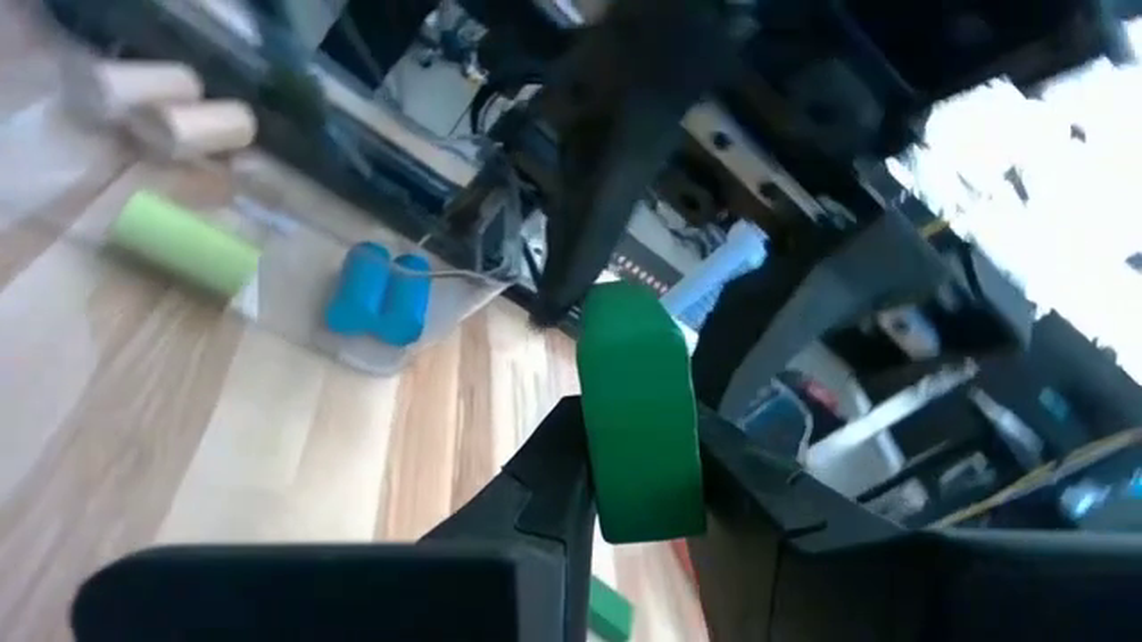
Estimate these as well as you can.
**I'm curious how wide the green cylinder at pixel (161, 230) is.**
Somewhere near 3.1 cm.

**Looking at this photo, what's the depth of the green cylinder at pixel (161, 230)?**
I'd say 27.2 cm.

